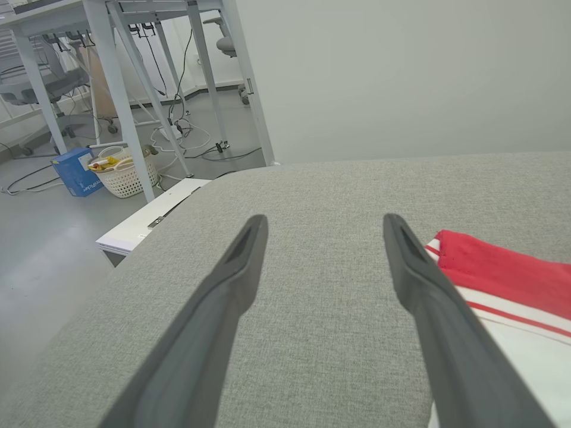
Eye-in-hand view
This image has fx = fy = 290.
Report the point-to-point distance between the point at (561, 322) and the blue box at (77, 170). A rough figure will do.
A straight line from the point at (561, 322) to the blue box at (77, 170) would be 1.80m long.
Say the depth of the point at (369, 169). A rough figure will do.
The point at (369, 169) sits 0.41m from the camera.
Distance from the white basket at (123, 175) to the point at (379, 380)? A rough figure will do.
The real-world distance between the point at (379, 380) and the white basket at (123, 175) is approximately 1.44m.
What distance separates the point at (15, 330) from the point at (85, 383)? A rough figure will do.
distance from the point at (15, 330) to the point at (85, 383) is roughly 1.03m
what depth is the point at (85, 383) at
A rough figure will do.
The z-distance from the camera to the point at (85, 383) is 0.24m.
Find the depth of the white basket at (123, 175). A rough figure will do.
Along the camera's viewing axis, the white basket at (123, 175) is 1.36m out.
